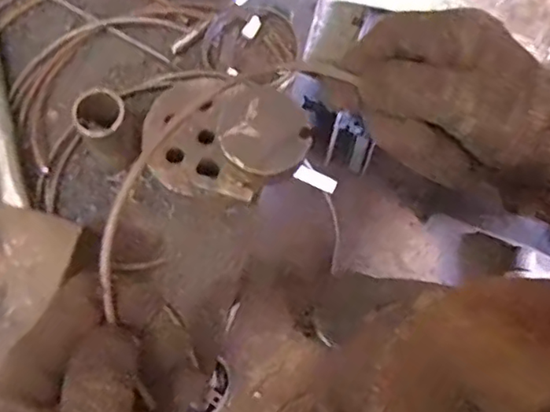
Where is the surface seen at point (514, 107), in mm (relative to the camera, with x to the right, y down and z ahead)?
(126, -52, 312)

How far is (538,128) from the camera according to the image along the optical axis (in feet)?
1.04

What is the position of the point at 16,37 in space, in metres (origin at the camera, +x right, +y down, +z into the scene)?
(-0.250, -0.163, 0.545)

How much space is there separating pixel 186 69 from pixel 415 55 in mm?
272

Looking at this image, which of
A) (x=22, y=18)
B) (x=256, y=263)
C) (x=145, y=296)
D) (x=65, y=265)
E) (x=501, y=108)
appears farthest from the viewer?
(x=256, y=263)

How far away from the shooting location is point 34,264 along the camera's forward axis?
0.36 m

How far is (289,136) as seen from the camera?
0.45 m

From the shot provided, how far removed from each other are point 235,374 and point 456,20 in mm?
1072

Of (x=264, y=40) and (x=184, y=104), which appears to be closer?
(x=184, y=104)

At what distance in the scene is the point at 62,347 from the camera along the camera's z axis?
0.27m

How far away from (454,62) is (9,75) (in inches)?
15.70

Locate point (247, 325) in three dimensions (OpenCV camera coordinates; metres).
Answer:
(-0.063, 0.272, 1.306)

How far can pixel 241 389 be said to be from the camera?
1266mm

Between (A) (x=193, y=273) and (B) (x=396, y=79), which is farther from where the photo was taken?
(A) (x=193, y=273)

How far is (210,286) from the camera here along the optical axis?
484 millimetres

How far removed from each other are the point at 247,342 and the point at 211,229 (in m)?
0.85

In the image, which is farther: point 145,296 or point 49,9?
point 49,9

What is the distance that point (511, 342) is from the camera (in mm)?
276

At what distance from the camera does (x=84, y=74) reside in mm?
534

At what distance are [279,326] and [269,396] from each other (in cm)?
15.3

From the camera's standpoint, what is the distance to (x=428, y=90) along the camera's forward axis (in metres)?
0.32

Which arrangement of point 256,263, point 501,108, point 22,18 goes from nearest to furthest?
point 501,108, point 22,18, point 256,263

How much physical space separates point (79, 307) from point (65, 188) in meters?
0.25
